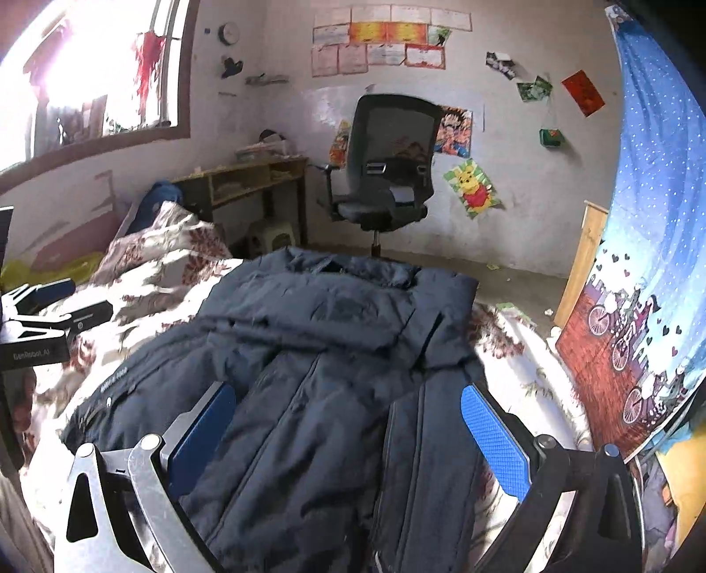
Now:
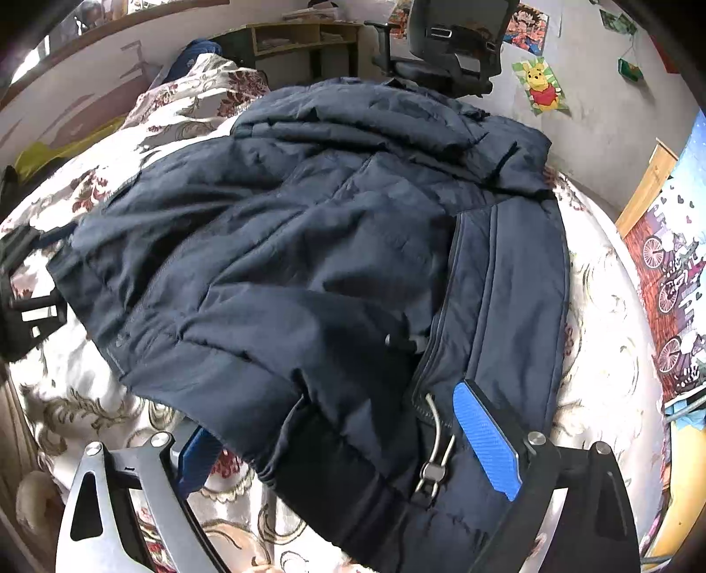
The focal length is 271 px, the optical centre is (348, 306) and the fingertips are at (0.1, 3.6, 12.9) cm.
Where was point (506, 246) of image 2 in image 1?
[430, 427]
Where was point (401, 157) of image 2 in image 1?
[342, 356]
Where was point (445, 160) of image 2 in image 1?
[378, 355]
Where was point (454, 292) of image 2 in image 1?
[389, 481]
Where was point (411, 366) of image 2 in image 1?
[363, 542]
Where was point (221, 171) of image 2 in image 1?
[200, 383]
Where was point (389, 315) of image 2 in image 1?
[343, 508]
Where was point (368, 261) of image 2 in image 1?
[324, 470]
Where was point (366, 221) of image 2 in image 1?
[319, 434]
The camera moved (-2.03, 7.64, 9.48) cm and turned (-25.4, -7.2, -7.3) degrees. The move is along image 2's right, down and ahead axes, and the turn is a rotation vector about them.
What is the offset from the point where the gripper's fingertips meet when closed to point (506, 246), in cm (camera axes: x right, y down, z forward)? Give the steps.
Match in image 1: (430, 427)
Lens distortion: too large to triangulate
Estimated depth: about 21.3 cm
Right of the camera: about 14.5 cm
Down from the camera: about -5.5 cm
Offset = (right, down, depth) - fingertips = (14.5, -5.5, 21.3) - (0.1, 3.6, 12.9) = (14.4, -9.1, 8.4) cm
If I closed now, would that point be between the fingertips? no
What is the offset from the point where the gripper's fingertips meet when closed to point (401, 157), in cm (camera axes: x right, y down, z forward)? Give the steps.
Match in image 1: (342, 356)
Lens distortion: too large to triangulate
Estimated depth: about 26.8 cm
Right of the camera: about 6.0 cm
Down from the camera: about -16.8 cm
Offset = (right, down, depth) - fingertips = (6.0, -16.8, 26.8) - (0.1, 3.6, 12.9) = (5.9, -20.4, 13.9) cm
If I closed now, would that point be between the fingertips? no
